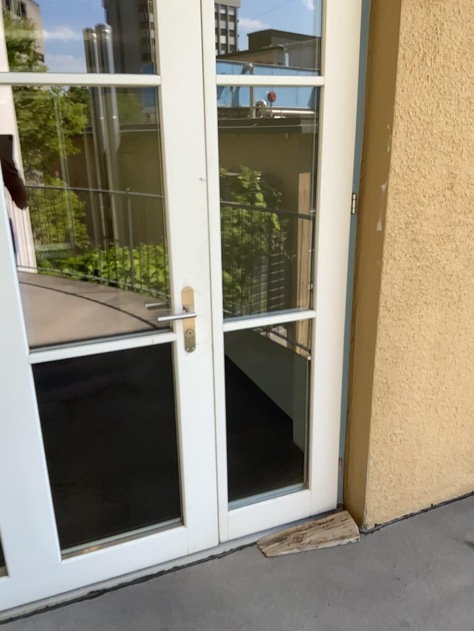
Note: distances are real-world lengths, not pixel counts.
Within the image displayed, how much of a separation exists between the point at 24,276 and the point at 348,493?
151 cm

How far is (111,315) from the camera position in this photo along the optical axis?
5.87 feet

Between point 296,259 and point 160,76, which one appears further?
point 296,259

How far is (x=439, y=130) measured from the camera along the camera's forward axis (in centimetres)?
174

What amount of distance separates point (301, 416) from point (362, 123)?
1.14 m

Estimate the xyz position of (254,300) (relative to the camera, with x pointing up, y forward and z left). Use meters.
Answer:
(0.04, 2.95, -0.10)

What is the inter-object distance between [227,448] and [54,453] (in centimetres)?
89

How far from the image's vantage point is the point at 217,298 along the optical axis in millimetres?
1791

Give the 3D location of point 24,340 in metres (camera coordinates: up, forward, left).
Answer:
(-0.10, 1.59, 0.63)

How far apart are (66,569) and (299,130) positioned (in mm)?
2132

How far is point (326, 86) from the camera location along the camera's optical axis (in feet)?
5.54

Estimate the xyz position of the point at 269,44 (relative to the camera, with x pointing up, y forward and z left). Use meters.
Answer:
(1.26, 2.52, -0.16)

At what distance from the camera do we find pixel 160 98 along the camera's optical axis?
1.53 m

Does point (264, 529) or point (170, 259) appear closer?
point (170, 259)

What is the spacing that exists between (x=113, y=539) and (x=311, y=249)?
128cm

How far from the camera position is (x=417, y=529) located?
2154mm

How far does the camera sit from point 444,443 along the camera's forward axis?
2201 mm

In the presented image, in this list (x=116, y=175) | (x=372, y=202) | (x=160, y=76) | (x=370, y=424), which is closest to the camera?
(x=160, y=76)

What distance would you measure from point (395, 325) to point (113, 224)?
11.0ft

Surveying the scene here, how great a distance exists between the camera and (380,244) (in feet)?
5.90

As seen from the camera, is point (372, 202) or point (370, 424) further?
point (370, 424)

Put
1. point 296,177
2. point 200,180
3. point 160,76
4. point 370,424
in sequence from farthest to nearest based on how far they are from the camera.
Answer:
1. point 296,177
2. point 370,424
3. point 200,180
4. point 160,76

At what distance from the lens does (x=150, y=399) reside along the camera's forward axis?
125 inches
